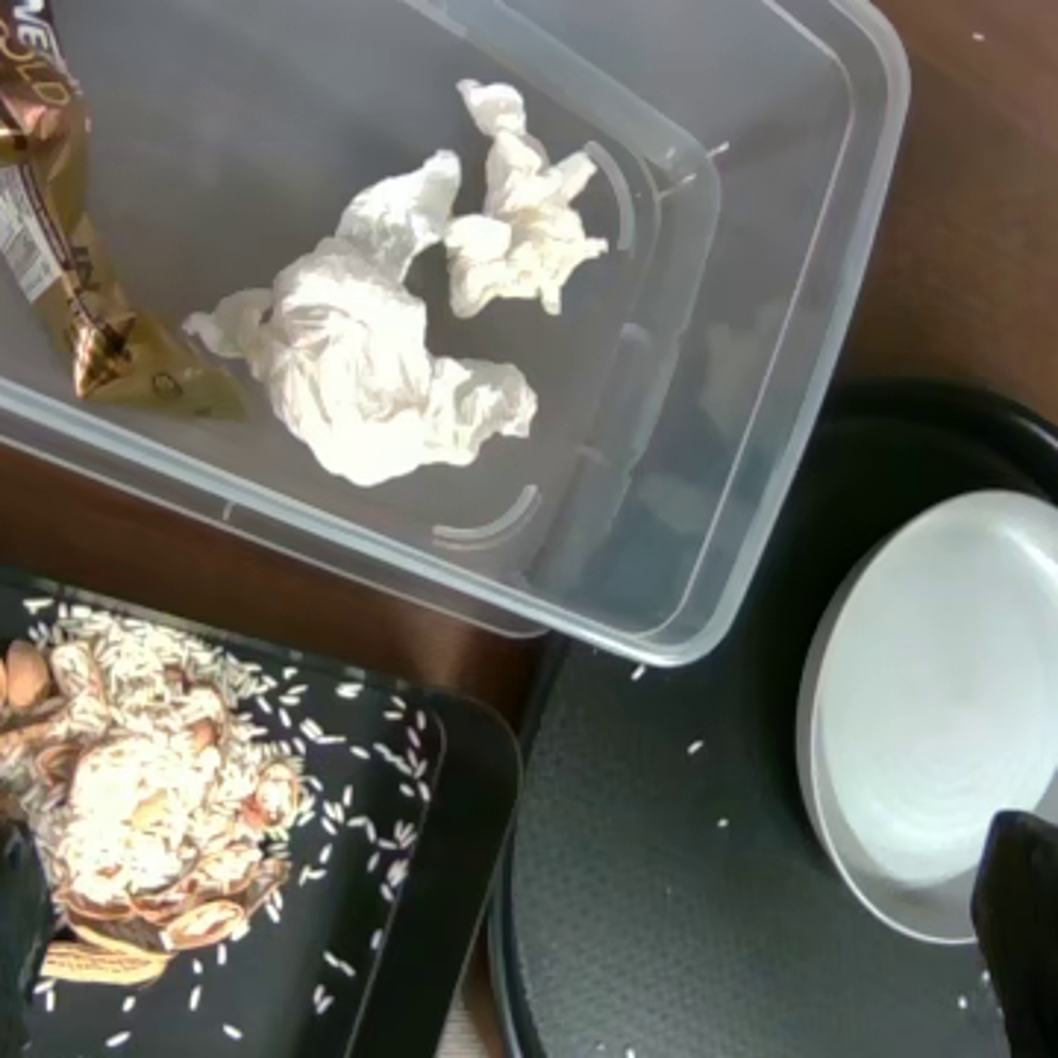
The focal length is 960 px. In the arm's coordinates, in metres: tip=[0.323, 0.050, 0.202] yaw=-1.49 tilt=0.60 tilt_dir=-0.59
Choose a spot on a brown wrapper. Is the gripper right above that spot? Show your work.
Brown wrapper: pixel (19, 121)
Where the gripper would land: (244, 641)
Offset right in the image ≈ -0.059 m
Offset up in the image ≈ 0.134 m
Image right, in the arm's axes = (cos(yaw), sin(yaw)) = (cos(-1.49), sin(-1.49)) = (0.081, -0.997)
Image up, in the arm's axes = (-sin(yaw), cos(yaw)) = (0.997, 0.081)
Move = offset right × image right + offset up × image up = -0.059 × (0.081, -0.997) + 0.134 × (0.997, 0.081) = (0.129, 0.070) m
New position = tip + move = (0.323, 0.050) + (0.129, 0.070) = (0.452, 0.120) m
Length of the move = √(0.129² + 0.070²) = 0.147 m
Lined up (within 0.02 m)? 0.147 ≥ 0.02, so no
